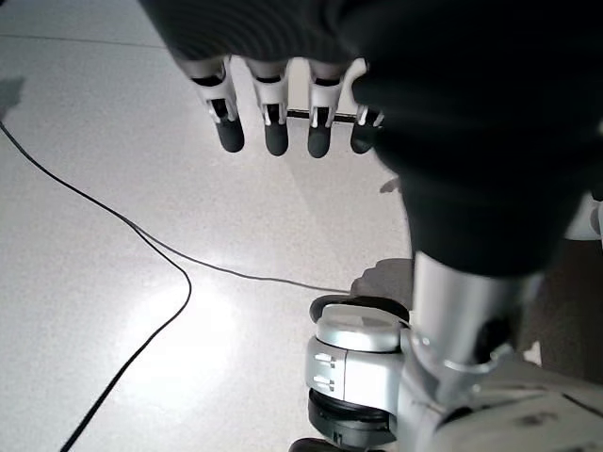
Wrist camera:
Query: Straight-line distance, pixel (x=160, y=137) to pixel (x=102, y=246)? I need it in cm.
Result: 27.8 cm
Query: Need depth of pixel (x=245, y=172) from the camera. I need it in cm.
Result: 66.6 cm
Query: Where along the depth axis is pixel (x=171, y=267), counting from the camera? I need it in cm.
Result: 61.5 cm
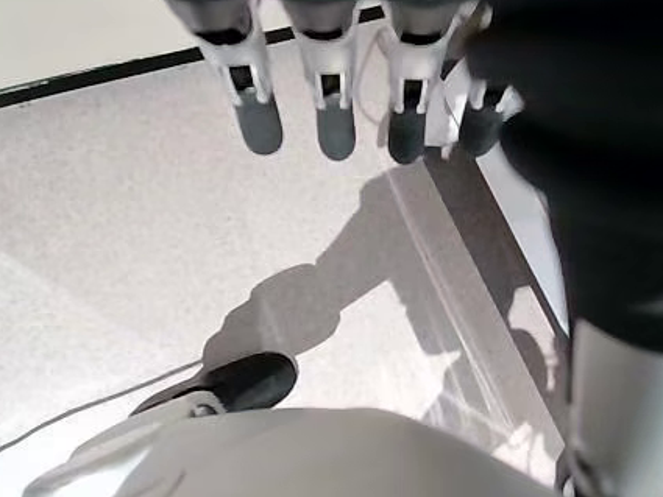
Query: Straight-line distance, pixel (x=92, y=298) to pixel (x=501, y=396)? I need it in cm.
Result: 54.3 cm
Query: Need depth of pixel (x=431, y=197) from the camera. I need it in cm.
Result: 68.7 cm
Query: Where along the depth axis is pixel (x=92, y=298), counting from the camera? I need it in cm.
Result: 60.8 cm
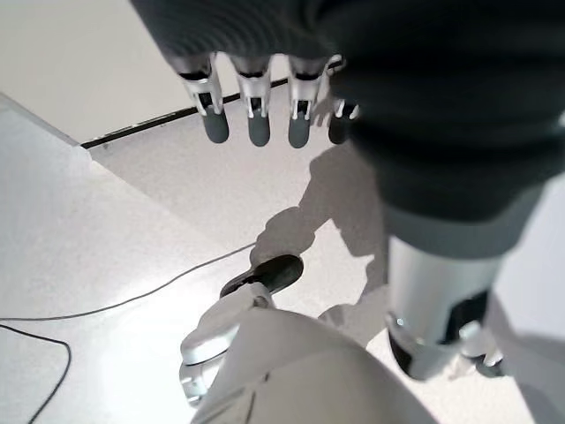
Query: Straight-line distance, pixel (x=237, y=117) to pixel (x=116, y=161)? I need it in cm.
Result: 29.5 cm
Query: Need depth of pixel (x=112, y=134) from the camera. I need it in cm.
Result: 61.1 cm
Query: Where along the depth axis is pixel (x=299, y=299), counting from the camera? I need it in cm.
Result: 62.4 cm
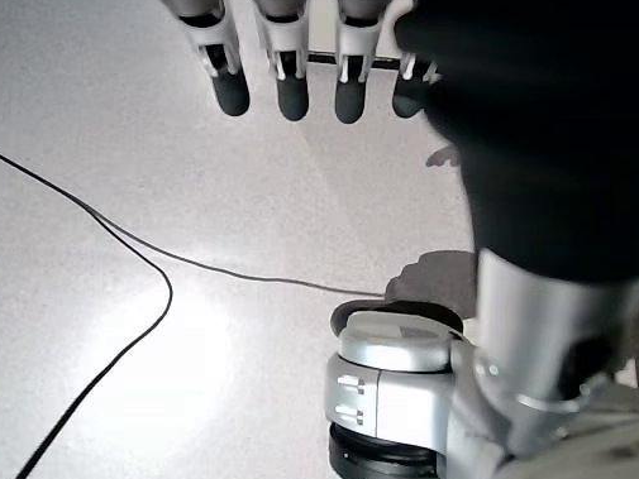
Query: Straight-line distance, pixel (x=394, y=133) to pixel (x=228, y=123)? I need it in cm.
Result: 28.5 cm
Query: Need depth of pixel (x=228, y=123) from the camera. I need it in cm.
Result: 67.1 cm
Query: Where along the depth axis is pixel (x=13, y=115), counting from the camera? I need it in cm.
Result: 66.1 cm
